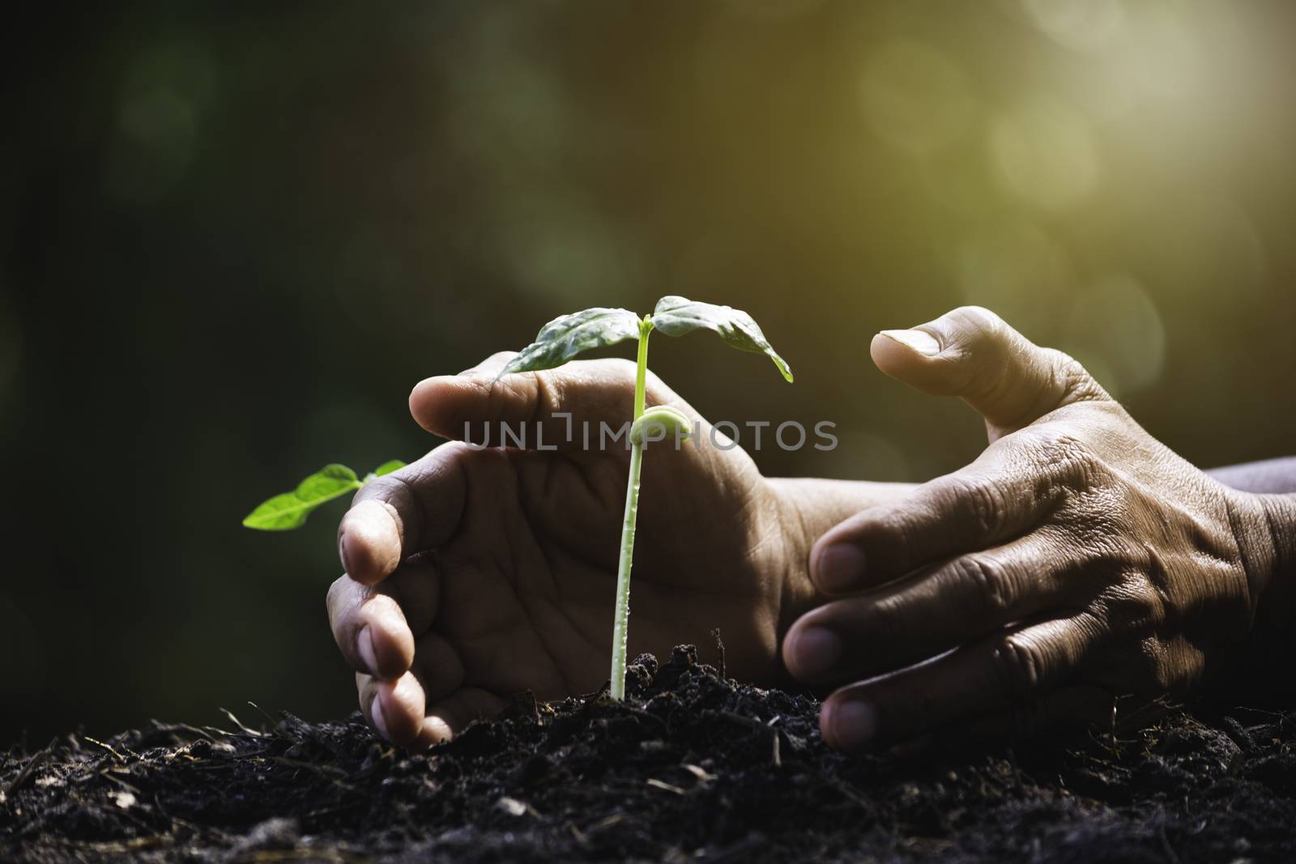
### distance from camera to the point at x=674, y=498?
50.7cm.

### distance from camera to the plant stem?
38.3cm.

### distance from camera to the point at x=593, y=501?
49.7cm.

